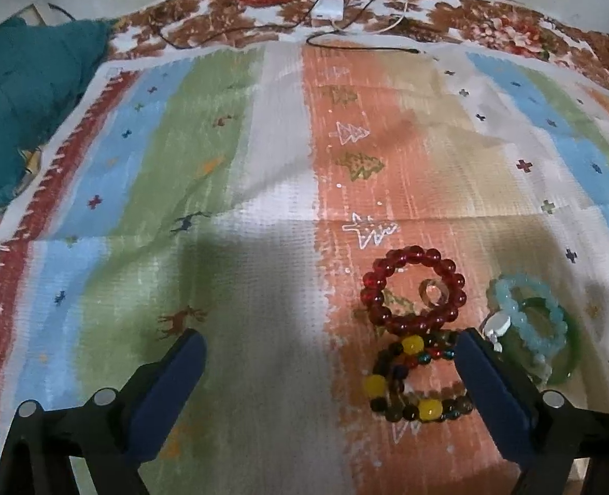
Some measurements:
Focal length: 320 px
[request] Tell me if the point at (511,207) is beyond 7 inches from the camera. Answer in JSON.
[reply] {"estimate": true}
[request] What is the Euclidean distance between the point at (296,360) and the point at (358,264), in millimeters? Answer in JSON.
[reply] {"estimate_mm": 83}
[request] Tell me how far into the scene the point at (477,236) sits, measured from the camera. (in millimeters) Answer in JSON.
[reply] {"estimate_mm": 237}
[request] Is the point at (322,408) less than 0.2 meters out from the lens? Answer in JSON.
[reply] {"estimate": true}
